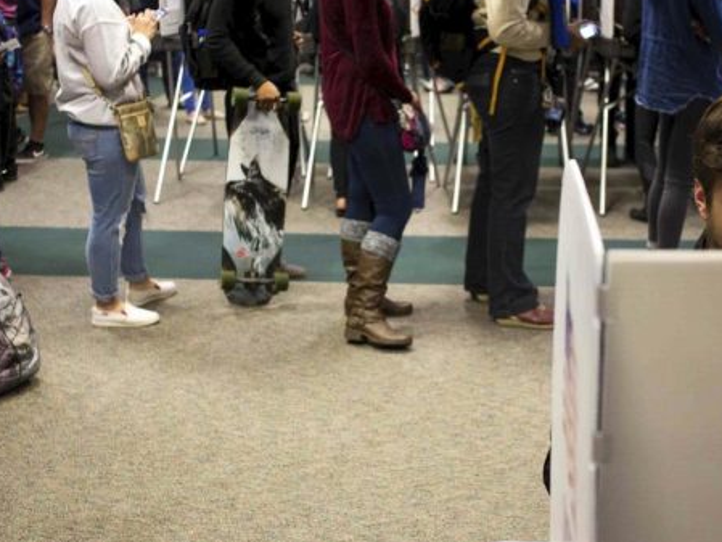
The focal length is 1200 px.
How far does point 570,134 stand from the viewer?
5.55 m

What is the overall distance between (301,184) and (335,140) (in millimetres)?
2082

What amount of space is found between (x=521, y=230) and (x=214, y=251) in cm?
169

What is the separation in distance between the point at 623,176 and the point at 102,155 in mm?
3535

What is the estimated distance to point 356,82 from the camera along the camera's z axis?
3.78 metres

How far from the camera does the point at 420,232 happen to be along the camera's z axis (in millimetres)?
5592

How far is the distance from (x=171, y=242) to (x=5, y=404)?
1.89 metres

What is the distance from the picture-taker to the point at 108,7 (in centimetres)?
377

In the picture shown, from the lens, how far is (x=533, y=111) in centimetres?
393

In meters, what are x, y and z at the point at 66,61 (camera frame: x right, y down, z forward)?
(-0.93, -0.67, 3.85)

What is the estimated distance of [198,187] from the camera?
21.4ft

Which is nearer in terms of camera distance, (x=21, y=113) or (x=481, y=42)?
(x=481, y=42)

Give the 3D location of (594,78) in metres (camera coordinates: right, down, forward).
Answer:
(1.64, -1.36, 8.30)

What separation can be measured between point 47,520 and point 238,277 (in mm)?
1698

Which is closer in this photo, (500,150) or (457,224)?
(500,150)

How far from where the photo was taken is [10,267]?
5.08 meters

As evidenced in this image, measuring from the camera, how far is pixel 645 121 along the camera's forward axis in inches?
198

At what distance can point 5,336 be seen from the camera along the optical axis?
3660 mm

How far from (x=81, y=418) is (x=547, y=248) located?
8.11ft

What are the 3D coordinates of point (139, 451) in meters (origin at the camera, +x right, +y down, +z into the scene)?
(-0.60, 0.49, 3.32)

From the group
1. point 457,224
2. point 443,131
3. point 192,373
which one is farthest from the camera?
point 443,131

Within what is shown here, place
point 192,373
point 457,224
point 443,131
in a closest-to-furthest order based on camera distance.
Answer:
point 192,373 < point 457,224 < point 443,131

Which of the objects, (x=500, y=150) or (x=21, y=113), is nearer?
(x=500, y=150)
